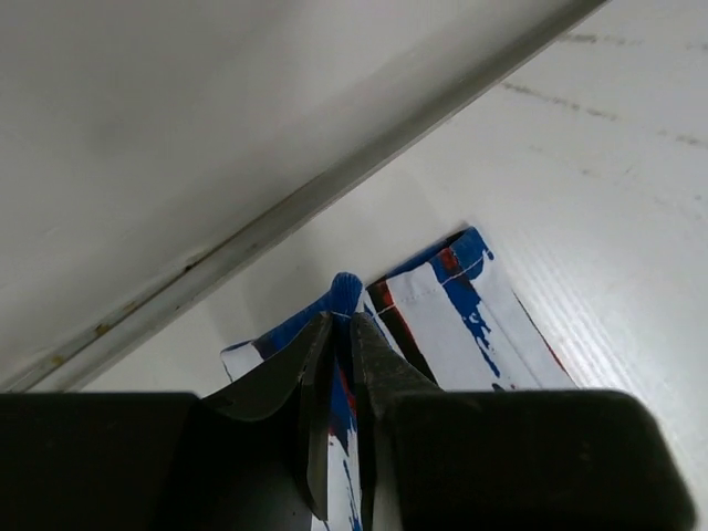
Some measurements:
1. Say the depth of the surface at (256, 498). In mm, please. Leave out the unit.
59
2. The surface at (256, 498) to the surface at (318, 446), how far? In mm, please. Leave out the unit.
57
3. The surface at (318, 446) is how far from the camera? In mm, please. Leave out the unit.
114
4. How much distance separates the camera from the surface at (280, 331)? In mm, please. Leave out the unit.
233
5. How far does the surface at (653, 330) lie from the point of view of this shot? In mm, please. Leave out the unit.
212
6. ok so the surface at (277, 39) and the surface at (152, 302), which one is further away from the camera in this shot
surface at (152, 302)
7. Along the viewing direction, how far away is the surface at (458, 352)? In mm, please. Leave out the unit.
225
